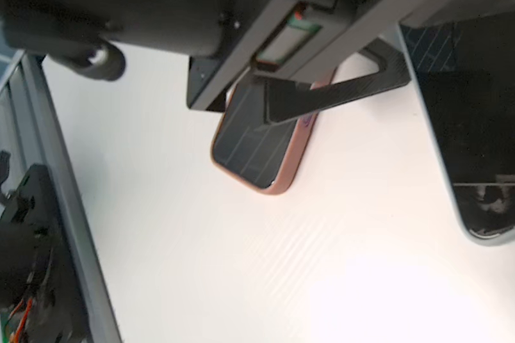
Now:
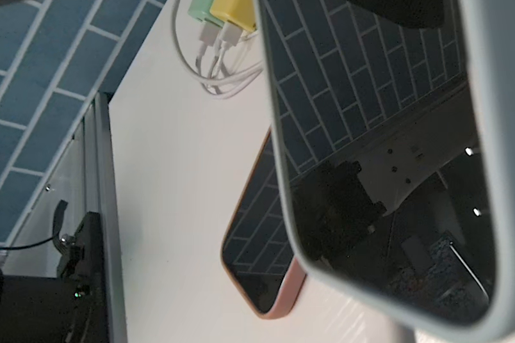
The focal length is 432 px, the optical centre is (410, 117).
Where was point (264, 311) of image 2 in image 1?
[264, 187]
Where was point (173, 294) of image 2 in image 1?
[154, 211]
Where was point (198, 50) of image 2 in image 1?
out of view
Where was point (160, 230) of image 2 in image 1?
[129, 160]
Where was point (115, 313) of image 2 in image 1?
[82, 250]
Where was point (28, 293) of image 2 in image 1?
out of view
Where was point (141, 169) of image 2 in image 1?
[96, 114]
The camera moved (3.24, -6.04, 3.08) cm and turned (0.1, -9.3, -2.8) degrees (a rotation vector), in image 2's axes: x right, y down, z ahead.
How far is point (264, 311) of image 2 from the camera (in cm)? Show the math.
Match in image 1: (264, 187)
Lens distortion: small, but non-square pixels can throw off triangulation
Depth: about 22.1 cm
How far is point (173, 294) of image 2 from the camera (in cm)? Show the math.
Match in image 1: (154, 211)
Lens distortion: small, but non-square pixels can throw off triangulation
Depth: about 30.2 cm
